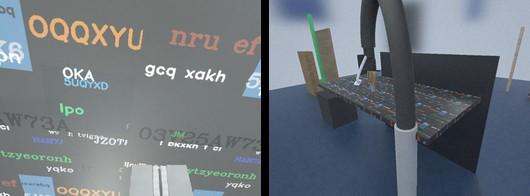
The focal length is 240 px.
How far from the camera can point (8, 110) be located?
0.156m

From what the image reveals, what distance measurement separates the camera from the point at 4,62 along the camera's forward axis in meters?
0.134

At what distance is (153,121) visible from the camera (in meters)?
0.156

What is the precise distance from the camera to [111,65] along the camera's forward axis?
5.18 inches

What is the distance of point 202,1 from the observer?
0.355 ft

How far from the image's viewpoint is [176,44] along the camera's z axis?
0.122 meters

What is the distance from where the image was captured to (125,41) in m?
0.123

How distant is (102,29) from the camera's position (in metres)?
0.119

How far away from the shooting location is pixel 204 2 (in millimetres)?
109
